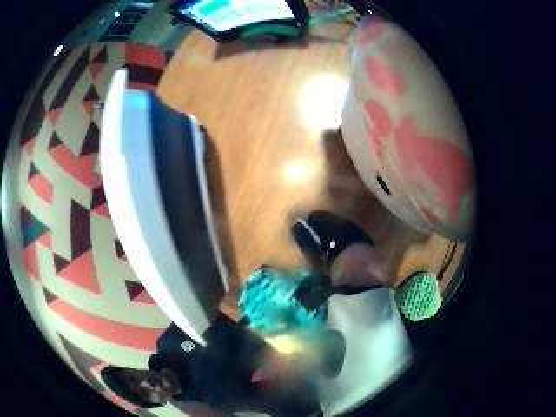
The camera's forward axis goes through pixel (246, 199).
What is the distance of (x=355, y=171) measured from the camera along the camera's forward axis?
0.097 meters

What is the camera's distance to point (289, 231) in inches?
5.69
